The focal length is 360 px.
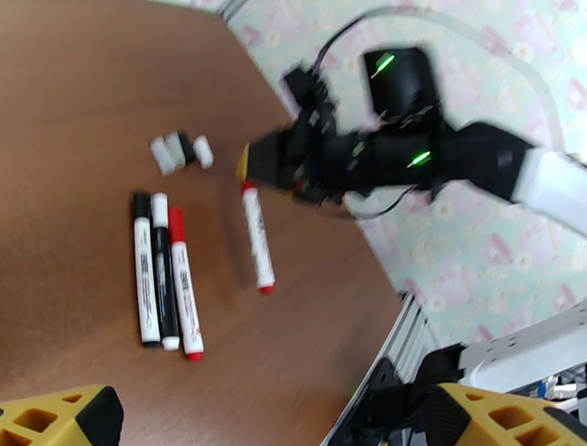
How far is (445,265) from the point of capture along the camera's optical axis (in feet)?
2.107

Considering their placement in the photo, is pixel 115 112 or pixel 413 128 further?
pixel 115 112

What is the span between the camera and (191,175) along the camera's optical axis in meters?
0.389

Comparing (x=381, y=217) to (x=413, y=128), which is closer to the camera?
(x=413, y=128)

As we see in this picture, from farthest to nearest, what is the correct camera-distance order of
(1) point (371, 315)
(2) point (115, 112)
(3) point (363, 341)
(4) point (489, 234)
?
(4) point (489, 234) → (1) point (371, 315) → (3) point (363, 341) → (2) point (115, 112)

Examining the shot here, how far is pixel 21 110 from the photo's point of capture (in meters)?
0.252

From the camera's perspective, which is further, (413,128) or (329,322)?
(329,322)

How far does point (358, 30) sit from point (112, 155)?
52.1 cm

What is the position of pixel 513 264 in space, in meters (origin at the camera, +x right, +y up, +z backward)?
(0.418, -0.075, -0.572)

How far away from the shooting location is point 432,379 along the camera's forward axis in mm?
347

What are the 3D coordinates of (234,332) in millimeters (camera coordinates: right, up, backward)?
(-57, -106, -332)

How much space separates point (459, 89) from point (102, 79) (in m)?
0.562

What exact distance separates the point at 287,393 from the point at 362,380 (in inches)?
5.63

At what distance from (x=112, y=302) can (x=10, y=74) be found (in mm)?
266

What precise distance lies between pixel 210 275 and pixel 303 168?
13.8 cm

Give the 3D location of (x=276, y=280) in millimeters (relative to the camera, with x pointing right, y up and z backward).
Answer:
(-20, -66, -411)

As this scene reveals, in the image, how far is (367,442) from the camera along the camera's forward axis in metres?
0.369

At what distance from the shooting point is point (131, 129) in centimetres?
35.1

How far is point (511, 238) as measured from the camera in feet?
1.856

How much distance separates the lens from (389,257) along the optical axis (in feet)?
2.279

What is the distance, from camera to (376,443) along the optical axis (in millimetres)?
386

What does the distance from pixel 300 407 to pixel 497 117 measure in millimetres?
555

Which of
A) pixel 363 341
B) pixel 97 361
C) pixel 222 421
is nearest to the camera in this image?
pixel 97 361
